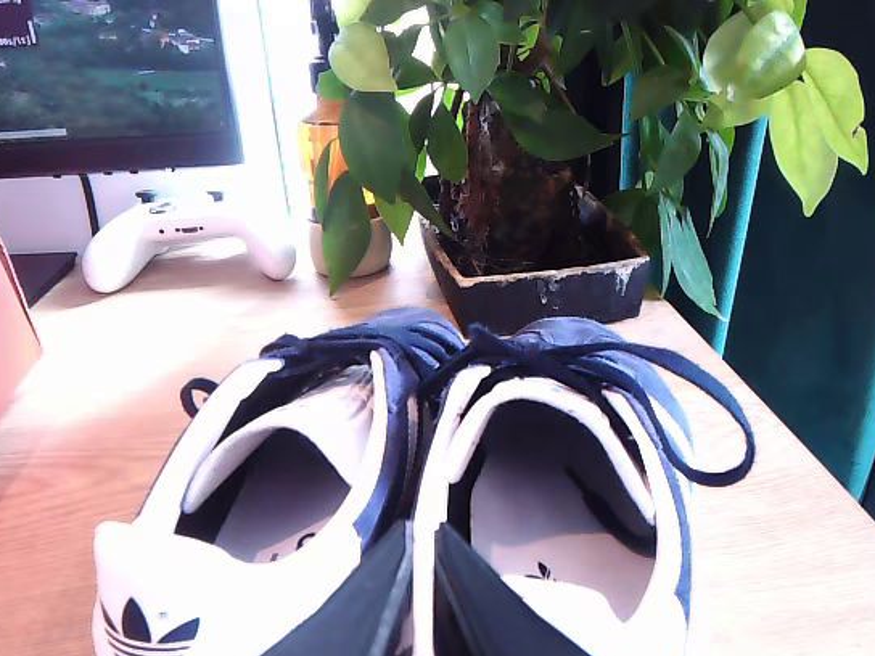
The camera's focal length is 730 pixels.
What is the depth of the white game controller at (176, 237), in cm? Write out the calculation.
Actual size ≈ 14.9 cm
Endpoints: (88, 244), (290, 229)
Size in the image = sqrt((290 - 88)^2 + (244 - 229)^2) = 203 px
Depth = focal length * actual size / size in the image = 730 * 14.9 / 203 = 53.6 cm
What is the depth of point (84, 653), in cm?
27.1
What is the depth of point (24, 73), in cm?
40.5
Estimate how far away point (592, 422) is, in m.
0.222
